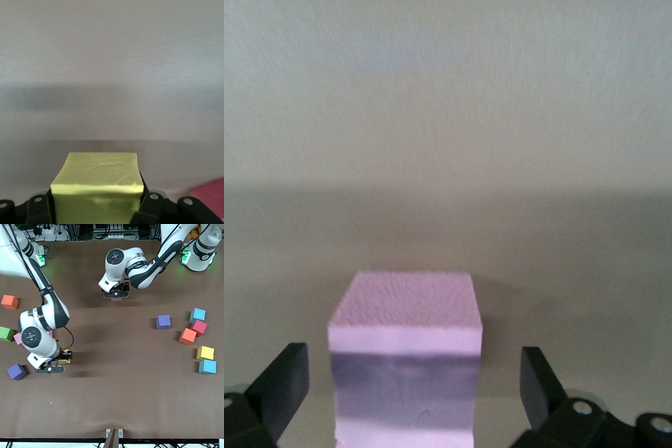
Q1. In this picture, how far from the camera is the pink block @ (x=407, y=299)? Report lengths in meters.
A1. 0.16 m.

Q2. To line the hand up with the pink block @ (x=407, y=299), how far left or right, and how far up or down? Report lengths in meters.
A2. 0.00 m to the left / 0.03 m up.

